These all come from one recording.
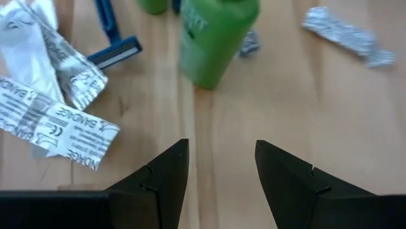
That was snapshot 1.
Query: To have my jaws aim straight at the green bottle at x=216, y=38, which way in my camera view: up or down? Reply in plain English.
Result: Up in the wrist-cam view.
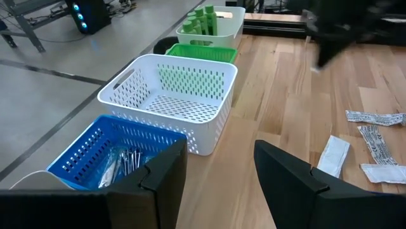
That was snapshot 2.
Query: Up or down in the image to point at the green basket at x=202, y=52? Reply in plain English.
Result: I'd say up.
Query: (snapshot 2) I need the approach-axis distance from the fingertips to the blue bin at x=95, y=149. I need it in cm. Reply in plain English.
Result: Around 18.0 centimeters forward.
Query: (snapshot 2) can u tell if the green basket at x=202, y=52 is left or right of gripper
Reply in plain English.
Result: Left, I think.
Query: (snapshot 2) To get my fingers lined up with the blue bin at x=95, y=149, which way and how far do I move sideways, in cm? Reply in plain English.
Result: Estimate: 17.8 centimeters left.
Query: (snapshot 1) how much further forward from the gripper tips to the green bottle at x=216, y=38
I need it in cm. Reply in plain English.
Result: 0.7 centimeters more.
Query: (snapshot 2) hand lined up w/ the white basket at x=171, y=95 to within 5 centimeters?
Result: No
